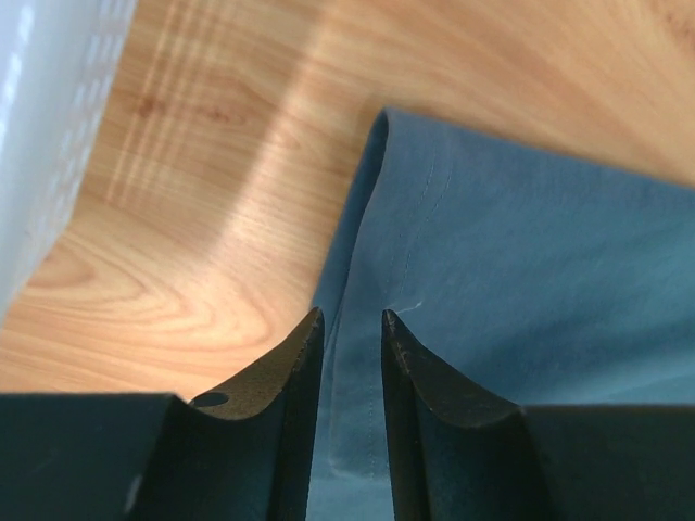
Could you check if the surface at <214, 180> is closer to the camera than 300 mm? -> yes
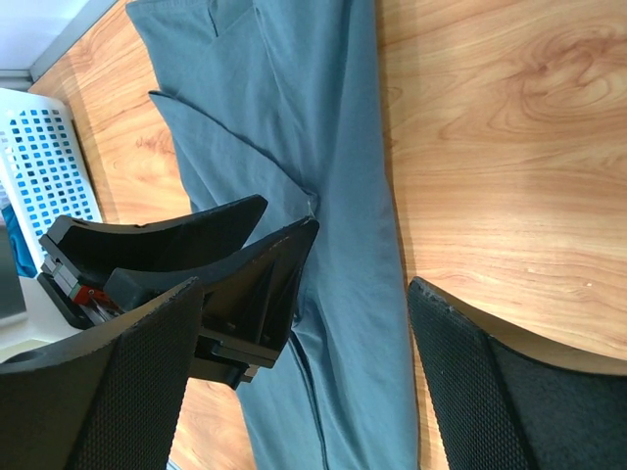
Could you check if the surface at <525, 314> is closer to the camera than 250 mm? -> yes
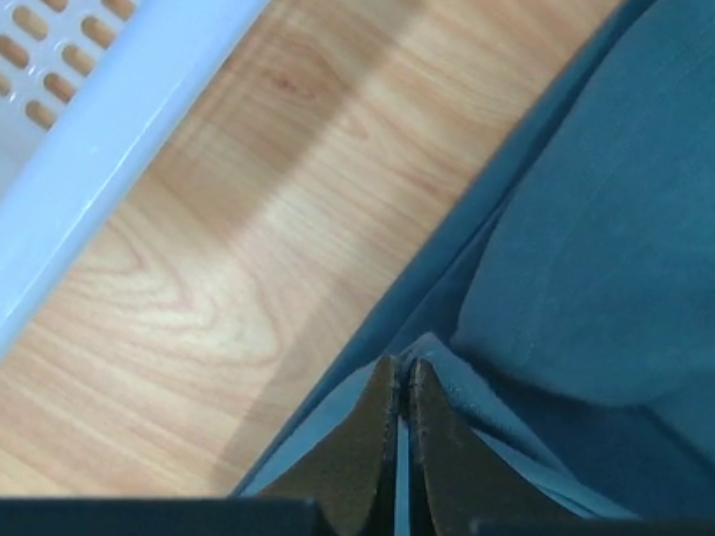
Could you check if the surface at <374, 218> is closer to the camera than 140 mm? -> no
